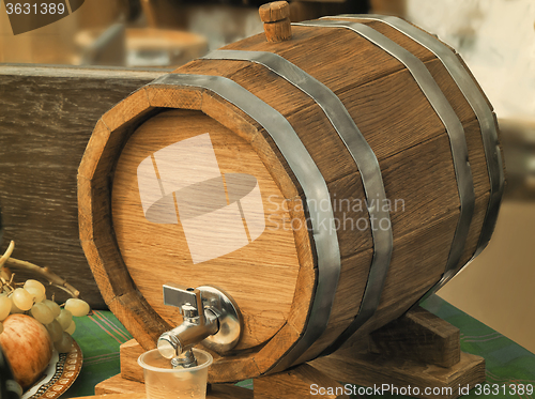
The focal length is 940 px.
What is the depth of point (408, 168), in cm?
85.5
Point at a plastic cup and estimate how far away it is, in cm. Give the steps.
Location: (174, 378)
Endpoints: (143, 374), (207, 379)
Span in the image = sqrt((207 - 143)^2 + (379 - 374)^2) = 64 px
Actual span ≈ 5.3 cm
Distance = focal length * actual span / span in the image = 940 * 5.3 / 64 = 77.8 cm
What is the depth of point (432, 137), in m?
0.880
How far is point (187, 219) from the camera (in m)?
0.888
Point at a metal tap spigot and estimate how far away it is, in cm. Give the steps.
Location: (199, 323)
Endpoints: (162, 355), (229, 296)
Span in the image = sqrt((229 - 162)^2 + (355 - 296)^2) = 89 px
Actual span ≈ 8.2 cm
Distance = focal length * actual span / span in the image = 940 * 8.2 / 89 = 86.6 cm
